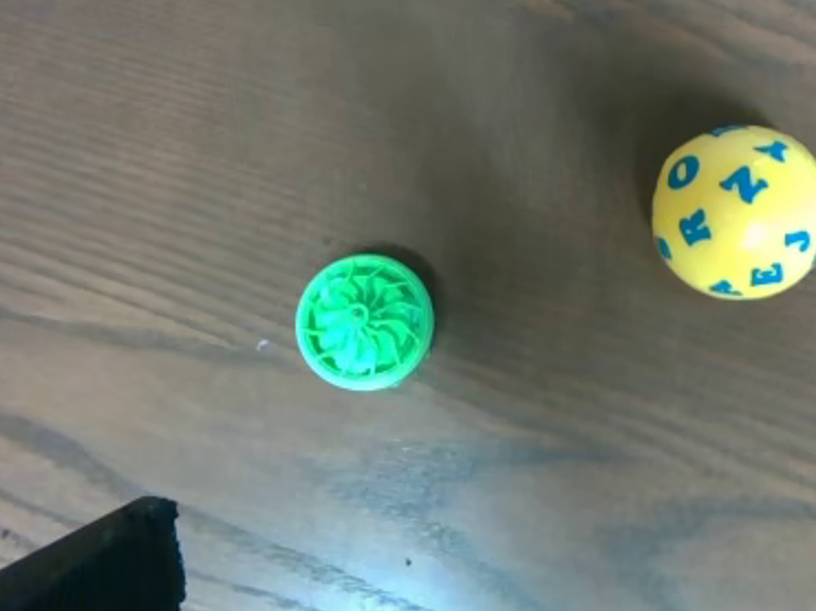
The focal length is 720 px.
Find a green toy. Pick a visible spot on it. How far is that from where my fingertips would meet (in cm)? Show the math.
Where the fingertips would meet: pixel (506, 540), depth: about 9.5 cm
Green toy: pixel (367, 307), depth: about 26.9 cm
Ahead = object depth - fingertip depth = 26.9 - 9.5 = 17.4 cm
Right of the fingertips: about -5.4 cm
Down from the fingertips: about -2.6 cm
Total distance = sqrt(ahead^2 + right^2 + down^2) = sqrt(17.4^2 + (-5.4)^2 + (-2.6)^2) = 18.4 cm
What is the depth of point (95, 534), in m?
0.081
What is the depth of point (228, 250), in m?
0.299
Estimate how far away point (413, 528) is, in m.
0.280
